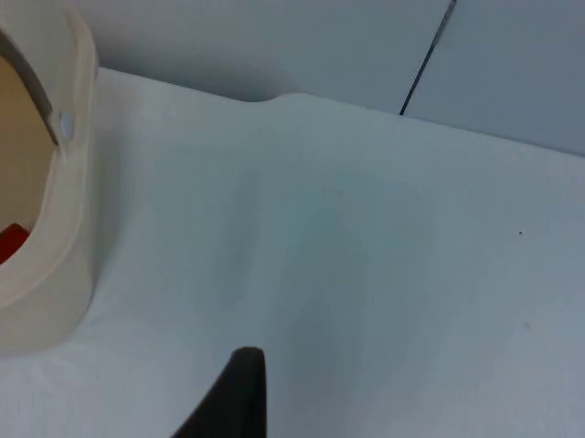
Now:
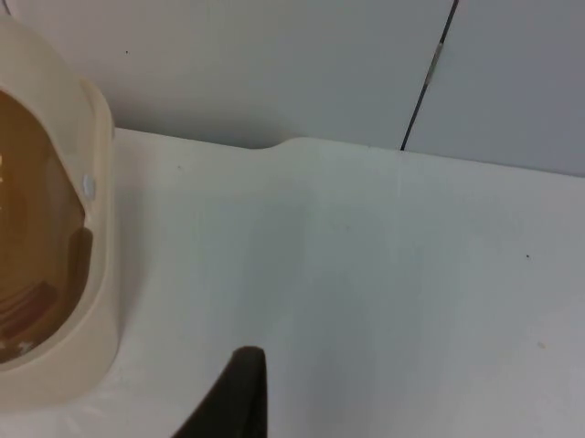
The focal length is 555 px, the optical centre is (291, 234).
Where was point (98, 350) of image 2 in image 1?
[69, 299]
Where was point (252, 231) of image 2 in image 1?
[239, 188]
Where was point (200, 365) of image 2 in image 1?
[176, 321]
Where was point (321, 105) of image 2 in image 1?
[321, 60]
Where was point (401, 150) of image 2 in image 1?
[400, 114]
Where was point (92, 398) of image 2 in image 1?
[62, 347]
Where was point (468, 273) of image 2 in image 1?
[456, 247]
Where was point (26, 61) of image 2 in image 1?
out of view
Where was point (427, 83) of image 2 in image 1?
[434, 45]
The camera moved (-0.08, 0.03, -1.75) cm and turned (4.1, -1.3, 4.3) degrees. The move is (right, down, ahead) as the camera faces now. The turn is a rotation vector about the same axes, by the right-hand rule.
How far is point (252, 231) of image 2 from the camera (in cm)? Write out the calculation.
In image 1: (239, 188)
Lens distortion: small
Corrected for the turn = (239, 188) rotated by (-4.1, 1.3, -4.3) degrees = (250, 231)
Shift in x = 250 - 252 = -2 px, too small to triangulate
Depth ≈ 55.5 cm
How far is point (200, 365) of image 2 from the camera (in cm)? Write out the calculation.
In image 1: (176, 321)
Lens distortion: small
Corrected for the turn = (176, 321) rotated by (-4.1, 1.3, -4.3) degrees = (196, 370)
Shift in y = 370 - 365 = 5 px, too small to triangulate
Depth ≈ 47.6 cm
